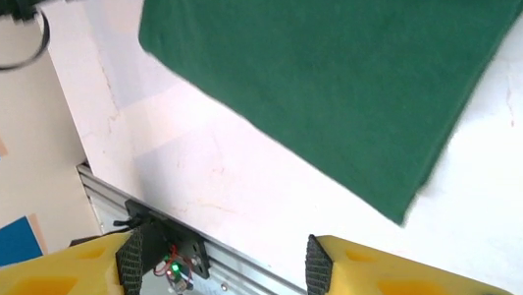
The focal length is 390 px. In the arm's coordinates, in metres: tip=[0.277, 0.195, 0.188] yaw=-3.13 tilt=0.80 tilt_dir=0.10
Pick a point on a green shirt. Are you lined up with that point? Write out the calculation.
Green shirt: pixel (339, 5)
Where the gripper would land, going straight down: (459, 63)
Error right in the image ~ -0.072 m
Error up in the image ~ 0.016 m
Image right, in the arm's axes = (cos(yaw), sin(yaw)) = (cos(-3.13), sin(-3.13)) = (-1.000, -0.012)
Image up, in the arm's axes = (-sin(yaw), cos(yaw)) = (0.012, -1.000)
Move = error right * image right + error up * image up = -0.072 * (-1.000, -0.012) + 0.016 * (0.012, -1.000) = (0.072, -0.015) m
Goal = tip + move = (0.277, 0.195) + (0.072, -0.015) = (0.349, 0.180) m
Distance to move = sqrt(0.072**2 + (-0.015)**2) = 0.074 m
Lined up (within 0.02 m)? 0.074 >= 0.02, so no
